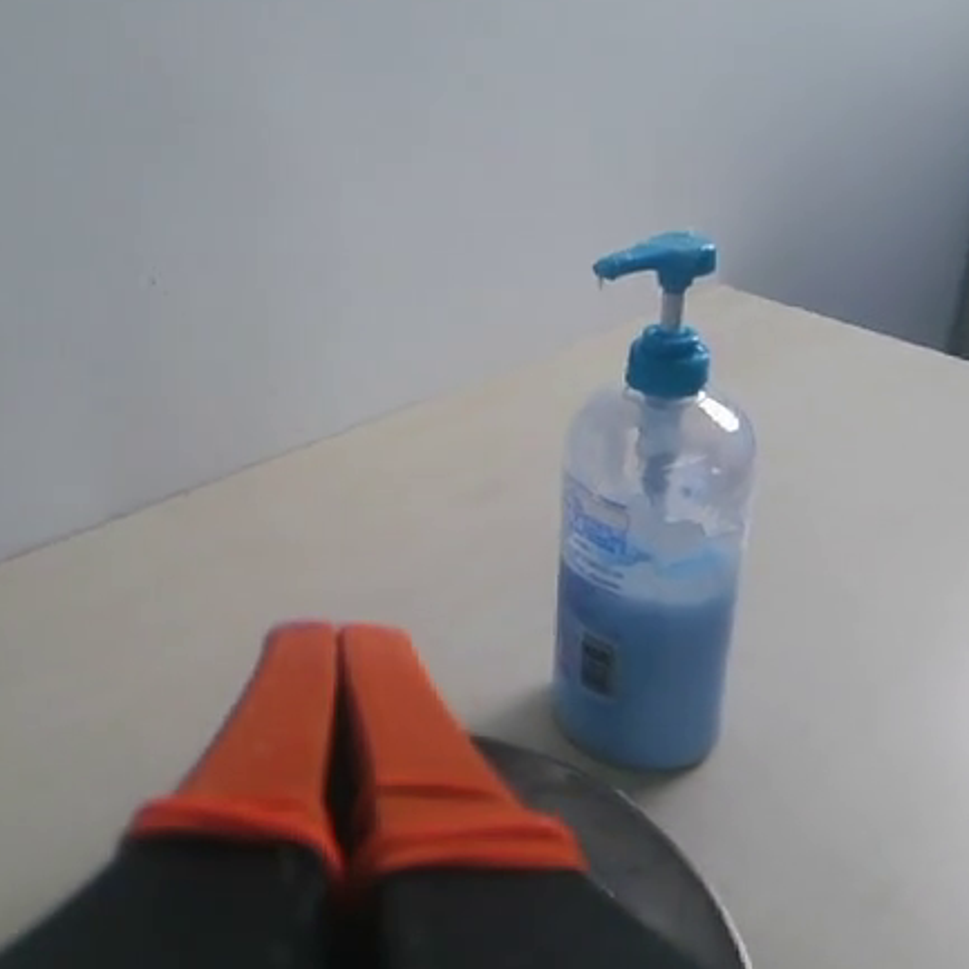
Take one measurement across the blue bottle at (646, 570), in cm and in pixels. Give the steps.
Physical span ≈ 26.1 cm
Opposite edges: (623, 766), (686, 233)
Span in pixels = √((686 − 623)² + (766 − 233)²) = 537 px
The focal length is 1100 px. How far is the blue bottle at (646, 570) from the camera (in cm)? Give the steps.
Depth = focal length × physical span ÷ span in pixels = 1100 × 26.1 ÷ 537 = 53.5 cm
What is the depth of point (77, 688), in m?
0.619
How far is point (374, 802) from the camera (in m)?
0.085
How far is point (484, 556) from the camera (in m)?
0.713
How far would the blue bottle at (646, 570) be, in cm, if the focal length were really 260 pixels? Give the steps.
Depth = focal length × physical span ÷ span in pixels = 260 × 26.1 ÷ 537 = 12.6 cm
